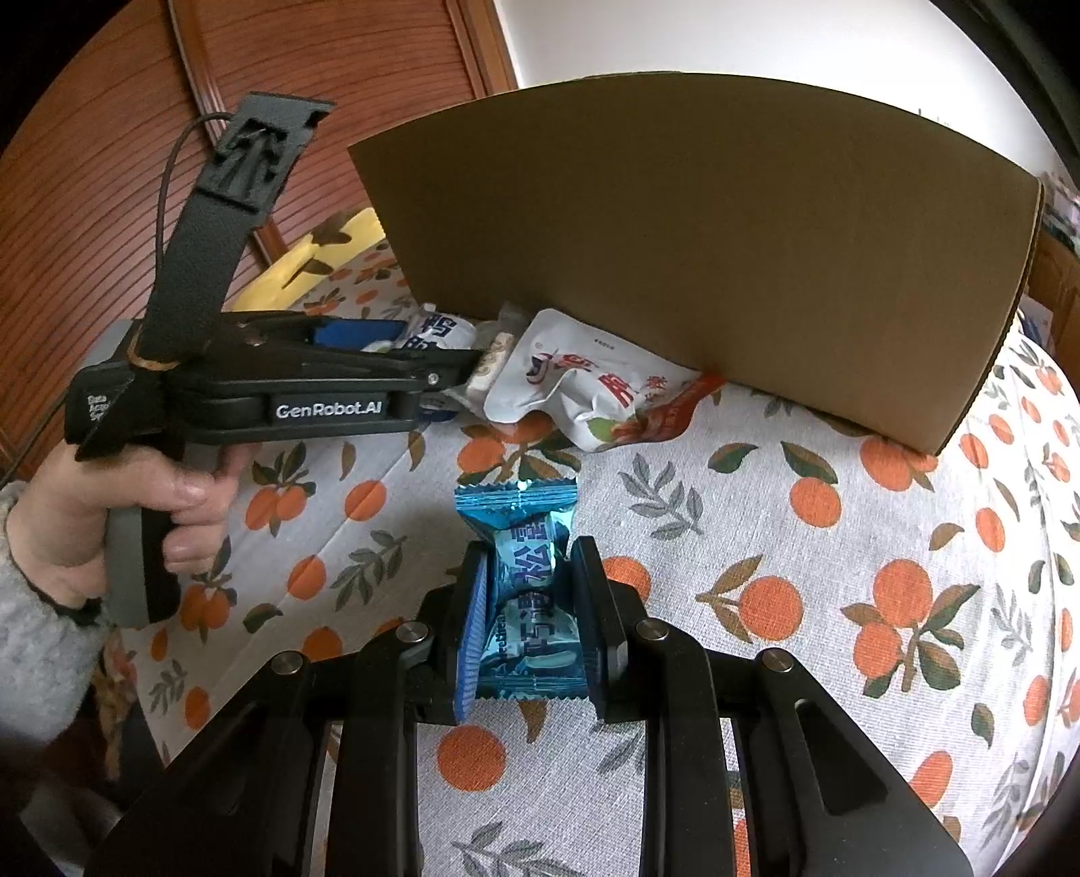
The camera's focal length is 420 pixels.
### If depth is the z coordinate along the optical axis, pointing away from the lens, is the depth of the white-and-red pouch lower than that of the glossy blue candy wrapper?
no

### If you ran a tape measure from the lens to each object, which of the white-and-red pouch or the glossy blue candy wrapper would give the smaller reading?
the glossy blue candy wrapper

